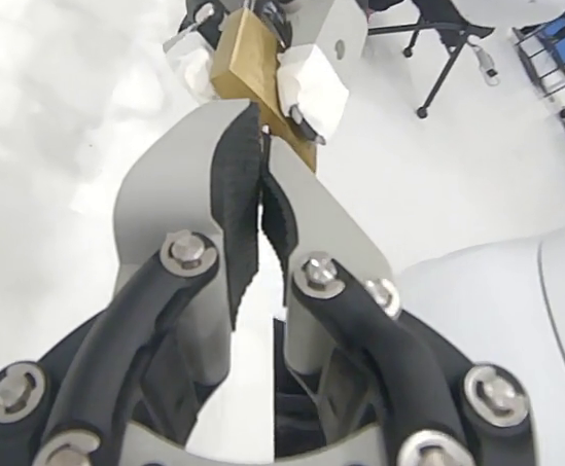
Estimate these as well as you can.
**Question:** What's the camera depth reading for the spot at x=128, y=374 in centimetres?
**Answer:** Somewhere near 7.3 cm.

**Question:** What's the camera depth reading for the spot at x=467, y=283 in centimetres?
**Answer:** Somewhere near 37.1 cm.

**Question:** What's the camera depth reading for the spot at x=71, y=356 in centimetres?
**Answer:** Somewhere near 8.2 cm.

